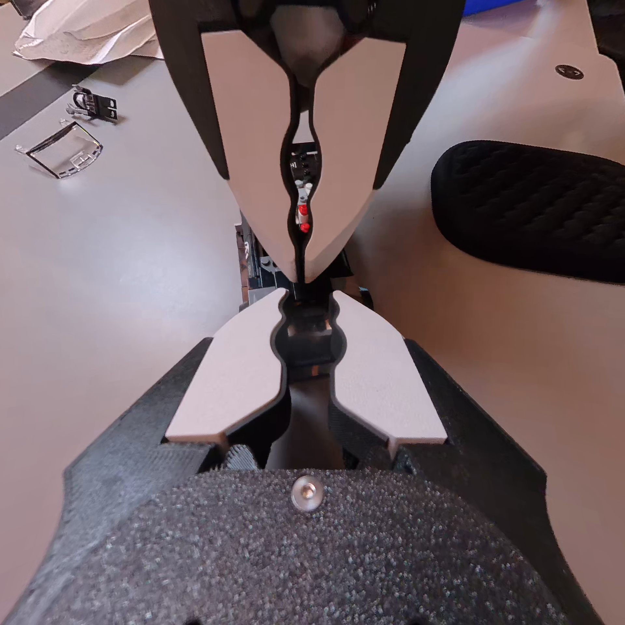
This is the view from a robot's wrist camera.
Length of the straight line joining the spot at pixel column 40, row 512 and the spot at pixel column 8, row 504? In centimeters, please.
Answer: 1.6 centimeters.
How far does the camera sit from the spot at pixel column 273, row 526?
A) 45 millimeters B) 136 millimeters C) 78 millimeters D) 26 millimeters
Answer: A
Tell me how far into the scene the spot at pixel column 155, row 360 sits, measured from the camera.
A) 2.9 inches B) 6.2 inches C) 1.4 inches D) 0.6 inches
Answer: B
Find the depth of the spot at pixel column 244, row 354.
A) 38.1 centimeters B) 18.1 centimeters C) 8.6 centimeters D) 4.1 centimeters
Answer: C
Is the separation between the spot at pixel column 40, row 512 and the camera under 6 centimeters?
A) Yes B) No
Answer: B
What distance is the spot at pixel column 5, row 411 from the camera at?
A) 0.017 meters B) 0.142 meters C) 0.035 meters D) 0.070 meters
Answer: B
